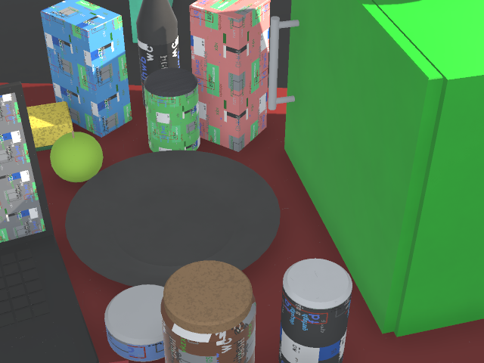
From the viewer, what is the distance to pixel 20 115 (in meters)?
0.843

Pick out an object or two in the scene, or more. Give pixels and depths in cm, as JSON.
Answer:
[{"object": "box", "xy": [231, 68], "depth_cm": 100.8}, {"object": "jar", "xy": [209, 314], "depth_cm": 66.3}]

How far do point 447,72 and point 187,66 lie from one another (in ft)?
7.452

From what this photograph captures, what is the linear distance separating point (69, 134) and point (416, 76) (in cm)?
52.6

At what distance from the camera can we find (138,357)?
780mm

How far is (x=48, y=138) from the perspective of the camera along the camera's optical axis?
1.076m

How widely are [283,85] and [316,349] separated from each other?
6.811 ft

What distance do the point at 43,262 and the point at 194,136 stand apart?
0.952 feet

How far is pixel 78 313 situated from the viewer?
0.826 m

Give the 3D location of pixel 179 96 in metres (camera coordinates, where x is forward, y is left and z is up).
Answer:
(1.007, 0.083, 0.114)

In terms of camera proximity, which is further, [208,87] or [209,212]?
[208,87]

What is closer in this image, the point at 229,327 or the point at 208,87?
the point at 229,327

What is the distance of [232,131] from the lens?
3.508 feet

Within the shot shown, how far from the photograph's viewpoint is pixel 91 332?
2.691 ft

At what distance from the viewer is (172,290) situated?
27.03 inches

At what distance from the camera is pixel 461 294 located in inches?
31.55

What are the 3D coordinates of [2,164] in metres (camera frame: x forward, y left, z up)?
(0.859, 0.273, 0.019)

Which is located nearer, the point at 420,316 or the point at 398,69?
the point at 398,69
